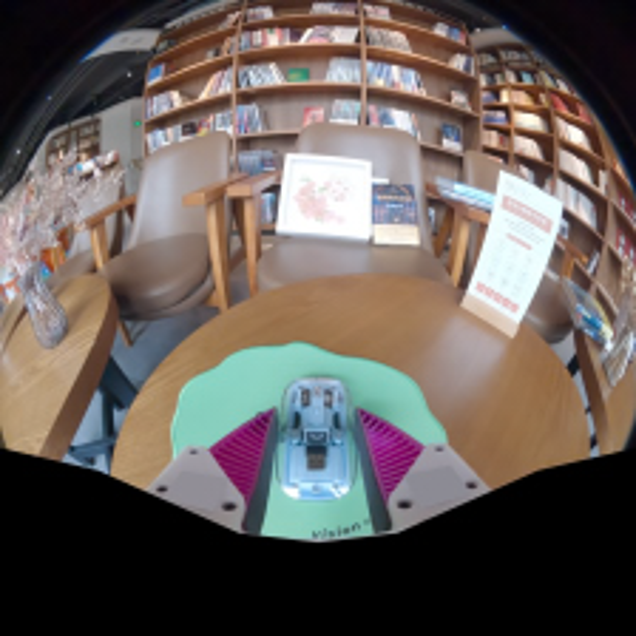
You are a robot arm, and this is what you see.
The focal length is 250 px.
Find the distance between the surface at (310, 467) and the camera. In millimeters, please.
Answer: 157 mm
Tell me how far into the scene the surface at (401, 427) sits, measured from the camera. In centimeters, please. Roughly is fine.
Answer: 20 cm
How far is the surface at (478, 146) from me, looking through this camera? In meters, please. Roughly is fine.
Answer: 1.19 m
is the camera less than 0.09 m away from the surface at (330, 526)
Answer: no
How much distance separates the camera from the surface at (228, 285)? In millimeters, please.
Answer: 745 mm
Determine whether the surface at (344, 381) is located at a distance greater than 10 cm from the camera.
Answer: yes
